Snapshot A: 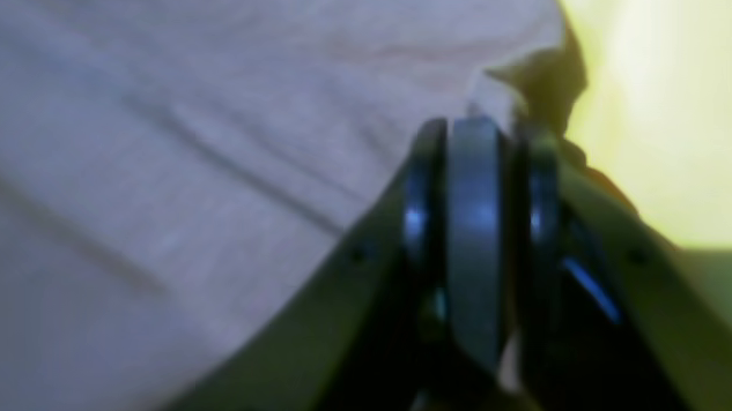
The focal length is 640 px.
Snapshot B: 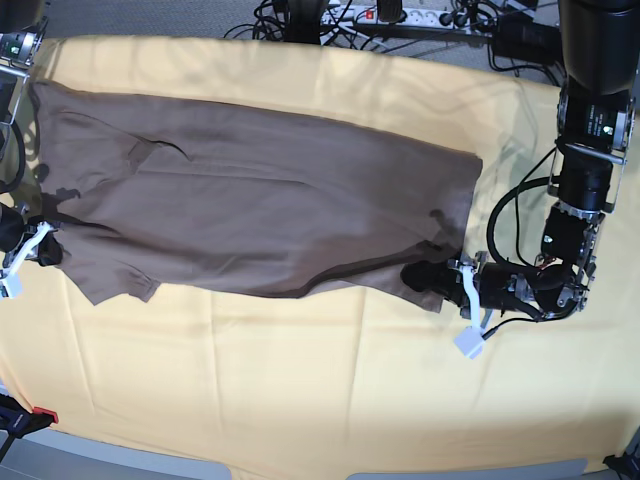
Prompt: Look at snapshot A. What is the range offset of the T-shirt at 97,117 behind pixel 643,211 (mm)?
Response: 23 millimetres

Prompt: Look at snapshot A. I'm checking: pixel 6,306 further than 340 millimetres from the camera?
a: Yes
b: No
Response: b

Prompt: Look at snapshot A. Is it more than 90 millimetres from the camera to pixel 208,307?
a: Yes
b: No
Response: a

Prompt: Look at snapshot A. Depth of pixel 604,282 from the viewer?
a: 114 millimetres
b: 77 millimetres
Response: b

